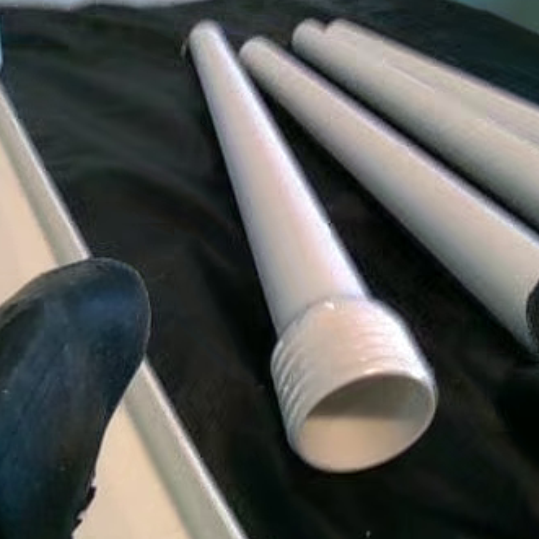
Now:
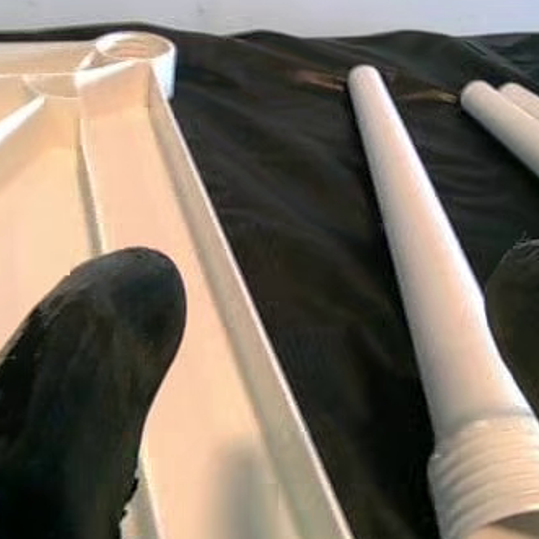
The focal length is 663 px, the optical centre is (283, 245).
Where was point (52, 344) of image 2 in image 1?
on the gripper
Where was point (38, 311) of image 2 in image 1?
on the gripper
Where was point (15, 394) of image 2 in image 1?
on the gripper
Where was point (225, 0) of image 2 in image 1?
out of view
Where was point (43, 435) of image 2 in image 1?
on the gripper
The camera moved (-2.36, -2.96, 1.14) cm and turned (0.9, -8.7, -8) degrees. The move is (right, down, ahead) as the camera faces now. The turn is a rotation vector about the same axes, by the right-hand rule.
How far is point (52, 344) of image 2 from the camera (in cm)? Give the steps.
Match in image 1: it moves with the camera, so can't triangulate
Estimated depth ≈ 6.8 cm
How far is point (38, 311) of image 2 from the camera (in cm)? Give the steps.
Match in image 1: it moves with the camera, so can't triangulate
Estimated depth ≈ 7.5 cm
